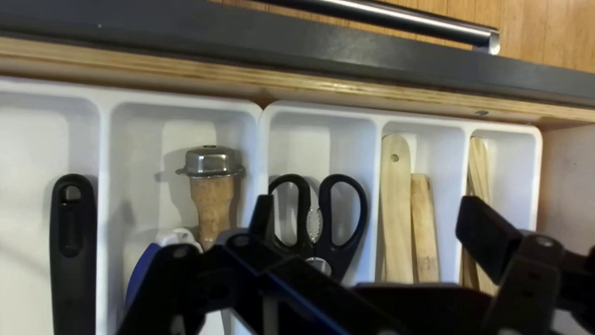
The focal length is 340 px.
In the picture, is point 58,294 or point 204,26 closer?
point 204,26

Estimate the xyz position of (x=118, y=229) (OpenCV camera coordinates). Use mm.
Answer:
(-119, 40, 224)

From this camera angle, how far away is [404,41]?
19.1 centimetres

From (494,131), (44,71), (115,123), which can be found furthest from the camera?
(494,131)

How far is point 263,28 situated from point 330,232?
17.1 centimetres

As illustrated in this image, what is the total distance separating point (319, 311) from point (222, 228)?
176 millimetres

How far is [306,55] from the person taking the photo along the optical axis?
0.172 metres

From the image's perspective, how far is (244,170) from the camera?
0.246 metres

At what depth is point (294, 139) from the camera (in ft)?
0.941

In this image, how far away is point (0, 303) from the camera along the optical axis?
0.218m

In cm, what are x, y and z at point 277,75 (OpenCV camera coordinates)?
(-1.2, -5.3, 19.3)

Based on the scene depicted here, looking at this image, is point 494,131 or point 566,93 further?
point 494,131

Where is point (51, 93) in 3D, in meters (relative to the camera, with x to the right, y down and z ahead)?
(-0.135, -0.041, 0.187)

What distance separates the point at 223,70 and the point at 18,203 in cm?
16.2

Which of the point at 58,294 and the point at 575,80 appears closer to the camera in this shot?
the point at 58,294

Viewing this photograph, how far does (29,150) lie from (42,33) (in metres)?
0.104

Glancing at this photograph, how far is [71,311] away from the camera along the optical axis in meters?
0.217

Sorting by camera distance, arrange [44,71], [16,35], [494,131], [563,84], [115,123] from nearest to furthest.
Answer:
[16,35] < [44,71] < [115,123] < [563,84] < [494,131]

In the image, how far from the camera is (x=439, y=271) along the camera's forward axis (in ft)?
1.048

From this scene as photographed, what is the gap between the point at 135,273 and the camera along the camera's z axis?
0.734 ft

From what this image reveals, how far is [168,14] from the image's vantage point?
14.7 centimetres

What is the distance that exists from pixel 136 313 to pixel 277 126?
0.209m
